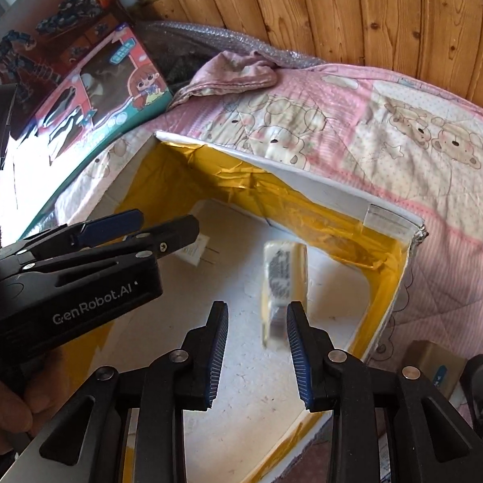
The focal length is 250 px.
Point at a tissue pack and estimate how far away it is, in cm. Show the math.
Pixel: (283, 284)
Opposite edges: (284, 241), (284, 346)
Size in the image = 346 − 241 = 105 px
Actual size ≈ 7.1 cm
Distance = focal length × actual size ÷ size in the image = 250 × 7.1 ÷ 105 = 16.9 cm
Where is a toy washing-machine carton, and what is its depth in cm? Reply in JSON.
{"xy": [104, 102], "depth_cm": 35.4}
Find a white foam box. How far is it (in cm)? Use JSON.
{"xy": [338, 195], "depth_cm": 13.6}
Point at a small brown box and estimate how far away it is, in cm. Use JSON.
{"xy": [435, 360], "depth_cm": 13.6}
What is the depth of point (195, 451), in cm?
19.1
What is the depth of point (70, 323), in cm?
6.7
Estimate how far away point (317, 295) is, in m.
0.23
